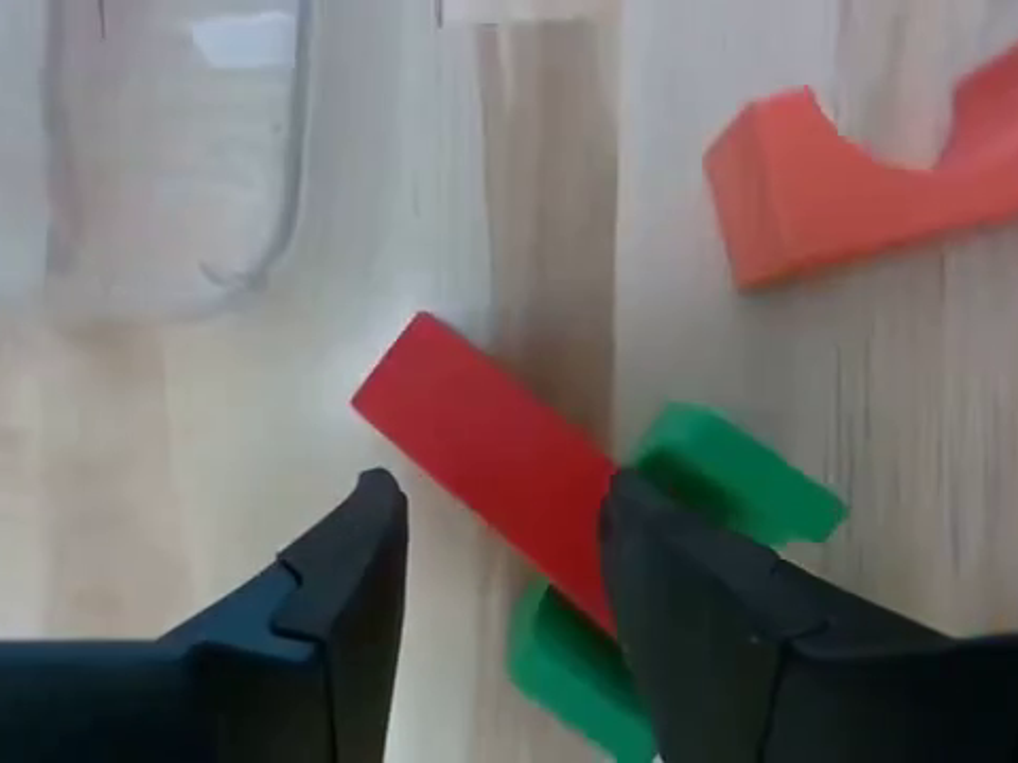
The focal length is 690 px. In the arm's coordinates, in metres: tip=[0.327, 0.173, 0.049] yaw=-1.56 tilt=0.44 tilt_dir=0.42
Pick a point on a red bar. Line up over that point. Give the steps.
Red bar: at (493, 467)
Spot straight below the gripper: (508, 499)
Error right in the image ≈ -0.003 m
Error up in the image ≈ 0.005 m
Image right, in the arm's axes = (cos(yaw), sin(yaw)) = (cos(-1.56), sin(-1.56)) = (0.011, -1.000)
Image up, in the arm's axes = (-sin(yaw), cos(yaw)) = (1.000, 0.011)
Move = error right · image right + error up · image up = -0.003 · (0.011, -1.000) + 0.005 · (1.000, 0.011) = (0.005, 0.003) m
New position = tip + move = (0.327, 0.173) + (0.005, 0.003) = (0.332, 0.176) m
Length of the move = √(0.005² + 0.003²) = 0.006 m
Lined up before moving (within 0.02 m)? 0.006 < 0.02, so yes
